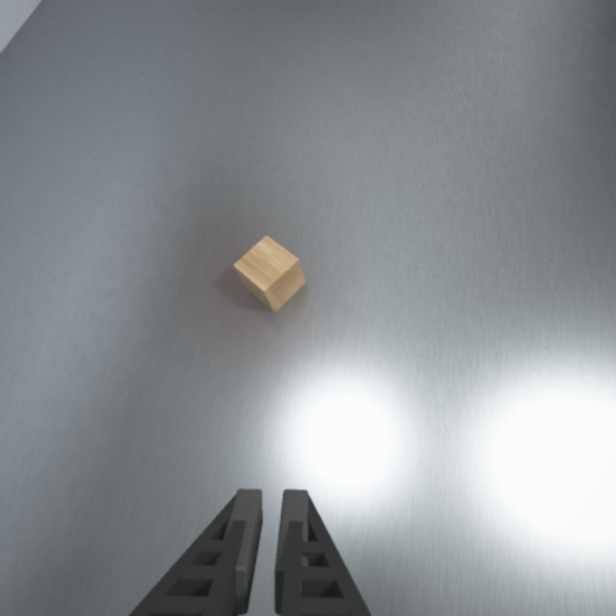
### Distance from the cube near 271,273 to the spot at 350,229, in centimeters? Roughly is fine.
about 10 cm

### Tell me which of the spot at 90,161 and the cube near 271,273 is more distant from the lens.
the spot at 90,161

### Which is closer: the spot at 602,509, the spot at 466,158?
the spot at 602,509

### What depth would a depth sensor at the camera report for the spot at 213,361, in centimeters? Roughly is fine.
about 33 cm

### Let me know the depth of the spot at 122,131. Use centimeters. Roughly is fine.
about 49 cm

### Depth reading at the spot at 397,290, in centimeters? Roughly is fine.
about 33 cm

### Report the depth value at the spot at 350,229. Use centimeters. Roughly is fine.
about 37 cm

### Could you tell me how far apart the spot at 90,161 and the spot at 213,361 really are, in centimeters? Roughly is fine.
about 31 cm

